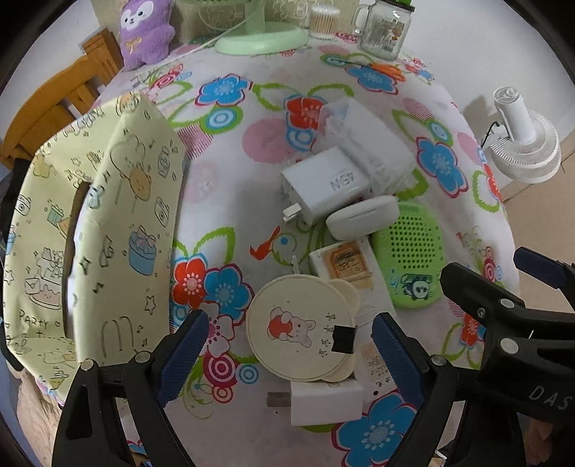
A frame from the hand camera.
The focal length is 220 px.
> Distance of the round cream bear disc seen at (x=298, y=330) relative to the white charger seen at (x=323, y=183)?
(a) 5 centimetres
(b) 11 centimetres
(c) 7 centimetres
(d) 16 centimetres
(b) 11 centimetres
> Tell me the width of the white earbud case seen at (x=361, y=217) in the real world. Report lengths in cm. Roughly is fine.
2 centimetres.
> Need to know the nearer one: the yellow cartoon-print bin seen at (x=107, y=234) or the white charger seen at (x=323, y=183).
(a) the yellow cartoon-print bin
(b) the white charger
(a) the yellow cartoon-print bin
> What distance separates the white earbud case seen at (x=361, y=217) from the camera?
(a) 14 centimetres
(b) 26 centimetres
(a) 14 centimetres
> Which has the larger distance to the camera, the flowered tablecloth seen at (x=223, y=187) or the round cream bear disc seen at (x=298, y=330)?
(a) the round cream bear disc
(b) the flowered tablecloth
(b) the flowered tablecloth
